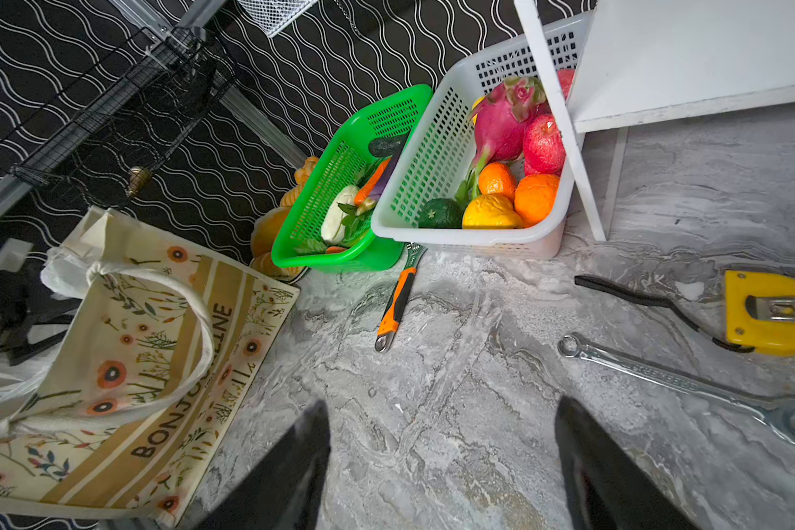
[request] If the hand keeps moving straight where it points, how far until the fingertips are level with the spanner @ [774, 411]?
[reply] Roughly 86 mm.
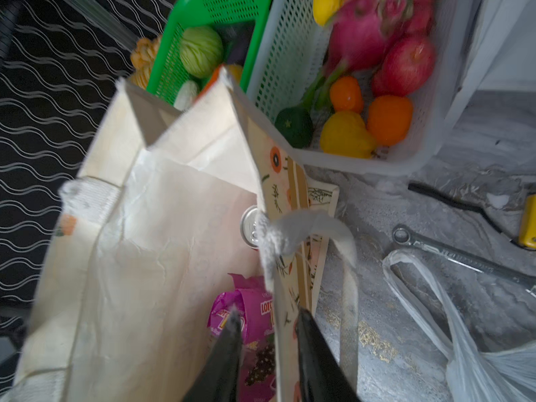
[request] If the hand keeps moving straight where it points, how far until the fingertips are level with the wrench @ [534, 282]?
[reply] Roughly 124 mm.
